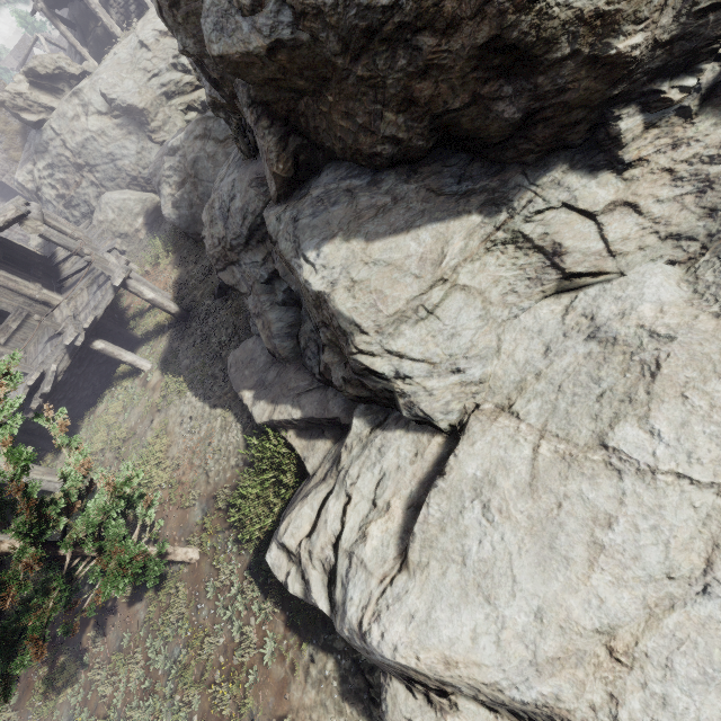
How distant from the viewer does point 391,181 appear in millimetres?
4805

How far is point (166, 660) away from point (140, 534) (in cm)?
298

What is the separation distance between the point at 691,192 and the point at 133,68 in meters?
24.0

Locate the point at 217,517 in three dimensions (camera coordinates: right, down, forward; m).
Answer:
(-3.15, 3.47, 7.96)

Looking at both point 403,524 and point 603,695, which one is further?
point 403,524

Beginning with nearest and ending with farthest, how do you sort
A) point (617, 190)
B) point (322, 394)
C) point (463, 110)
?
point (463, 110) < point (617, 190) < point (322, 394)

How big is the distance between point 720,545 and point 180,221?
1732 cm

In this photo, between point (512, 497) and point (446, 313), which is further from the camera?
point (446, 313)

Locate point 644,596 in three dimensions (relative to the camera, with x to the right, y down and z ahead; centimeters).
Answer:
(242, 200, 306)

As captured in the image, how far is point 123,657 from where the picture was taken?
7.60m

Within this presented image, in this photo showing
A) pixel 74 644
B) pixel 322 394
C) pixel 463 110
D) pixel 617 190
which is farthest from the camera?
pixel 74 644

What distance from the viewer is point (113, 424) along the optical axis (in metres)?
12.4

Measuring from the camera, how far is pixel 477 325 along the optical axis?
4.44 m

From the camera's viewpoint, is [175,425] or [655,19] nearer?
[655,19]

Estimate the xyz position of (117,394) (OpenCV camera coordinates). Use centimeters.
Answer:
(-878, 124, 1304)

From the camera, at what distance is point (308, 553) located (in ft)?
16.1

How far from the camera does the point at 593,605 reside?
10.3 feet

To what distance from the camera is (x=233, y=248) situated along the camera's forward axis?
26.7 feet

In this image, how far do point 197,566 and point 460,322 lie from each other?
24.5 ft

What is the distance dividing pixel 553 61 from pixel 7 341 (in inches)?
635

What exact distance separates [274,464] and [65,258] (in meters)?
17.0

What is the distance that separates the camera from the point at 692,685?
283 centimetres

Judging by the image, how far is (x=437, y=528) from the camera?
12.5 feet
